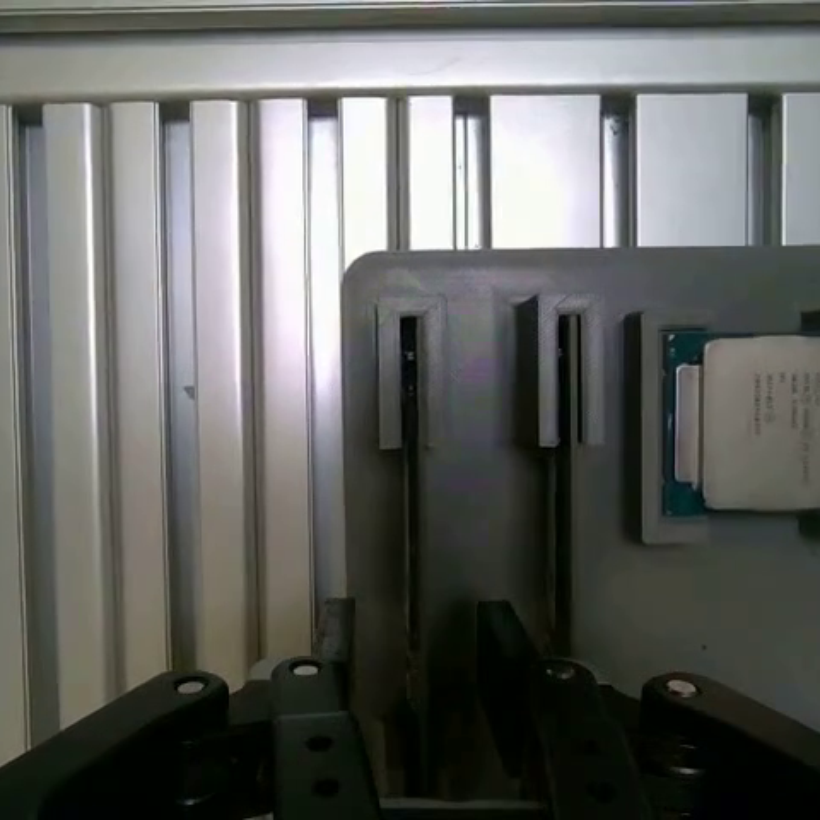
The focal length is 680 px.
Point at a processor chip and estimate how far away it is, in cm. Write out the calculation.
Pixel: (781, 393)
Endpoints: (778, 509), (781, 335)
Apparent size = √((781 − 778)² + (509 − 335)²) = 174 px
Physical size ≈ 4.2 cm
Depth = focal length × physical size / apparent size = 680 × 4.2 / 174 = 16.4 cm
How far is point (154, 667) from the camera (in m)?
0.187
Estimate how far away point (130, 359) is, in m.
0.186
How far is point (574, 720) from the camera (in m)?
0.090
